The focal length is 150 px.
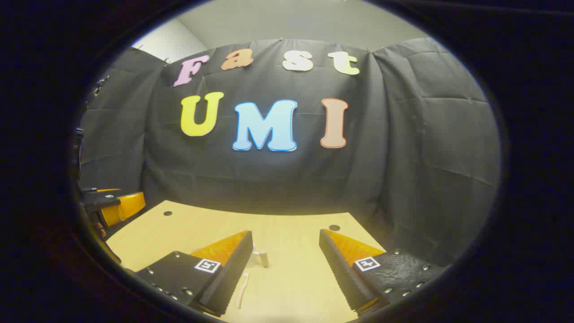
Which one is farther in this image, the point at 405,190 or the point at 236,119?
the point at 236,119

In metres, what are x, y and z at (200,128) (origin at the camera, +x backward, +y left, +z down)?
(-0.729, 0.531, -0.248)

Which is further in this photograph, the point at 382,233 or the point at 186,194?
the point at 186,194

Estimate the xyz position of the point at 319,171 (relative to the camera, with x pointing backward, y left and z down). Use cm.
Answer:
(-80.1, -18.2, 3.9)

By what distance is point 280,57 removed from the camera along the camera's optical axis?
69.2 centimetres

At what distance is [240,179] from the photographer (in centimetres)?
77.1

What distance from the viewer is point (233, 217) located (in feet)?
2.048

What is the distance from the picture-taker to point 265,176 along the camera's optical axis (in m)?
0.777

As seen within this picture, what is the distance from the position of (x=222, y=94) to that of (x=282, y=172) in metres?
0.651

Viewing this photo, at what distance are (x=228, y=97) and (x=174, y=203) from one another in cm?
79.8

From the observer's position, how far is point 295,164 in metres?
0.781

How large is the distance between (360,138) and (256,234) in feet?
2.623

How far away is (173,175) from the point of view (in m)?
0.734

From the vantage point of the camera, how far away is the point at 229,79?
0.699 m

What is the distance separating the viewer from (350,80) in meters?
0.737

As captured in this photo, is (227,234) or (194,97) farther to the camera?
(194,97)

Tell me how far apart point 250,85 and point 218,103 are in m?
0.226
